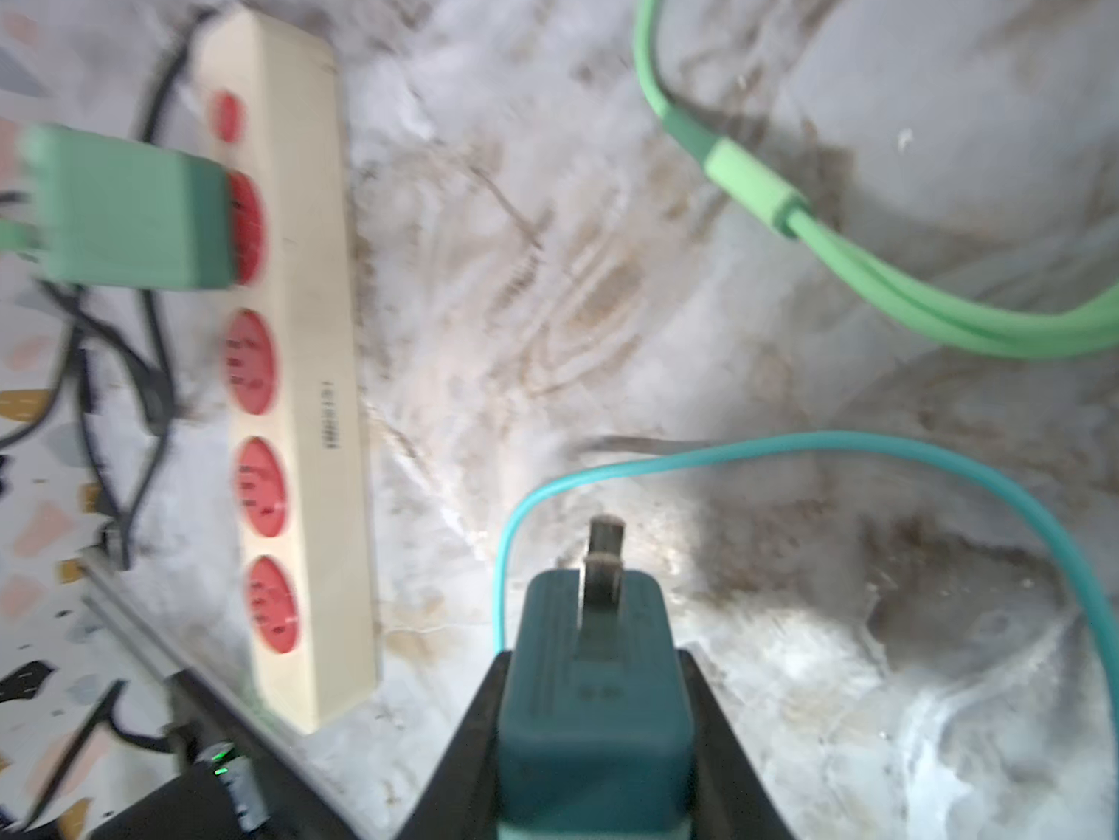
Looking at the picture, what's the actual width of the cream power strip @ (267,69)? 4.7 cm
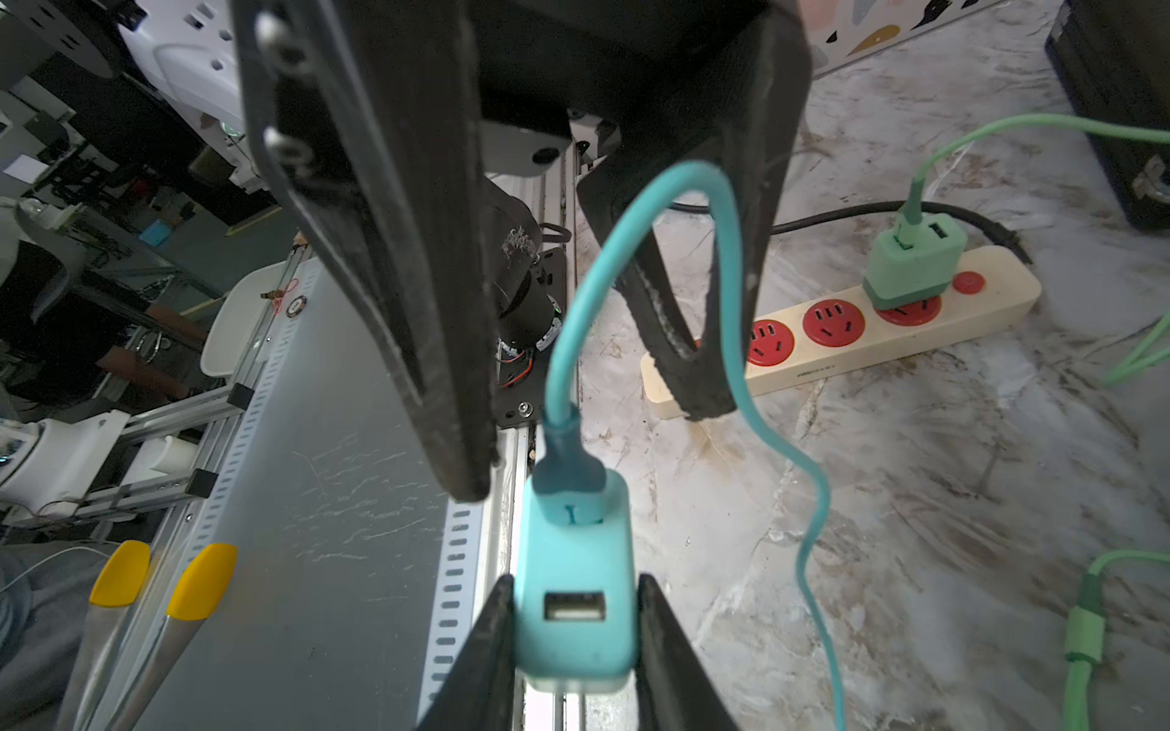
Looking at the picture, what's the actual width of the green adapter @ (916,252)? 5.1 cm
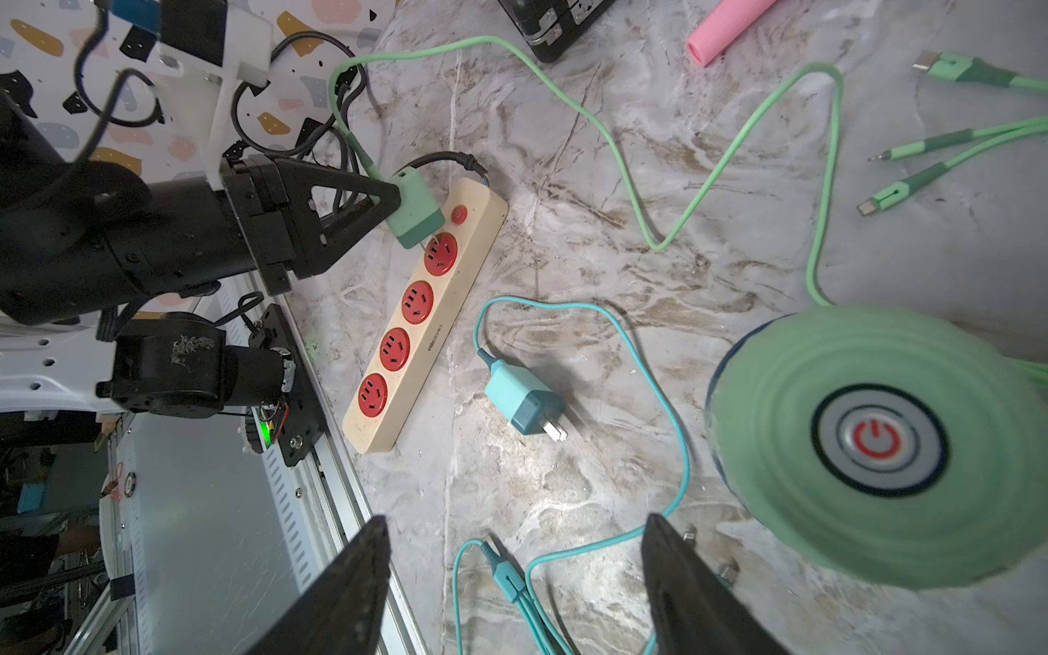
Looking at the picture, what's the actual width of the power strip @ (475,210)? 4.8 cm
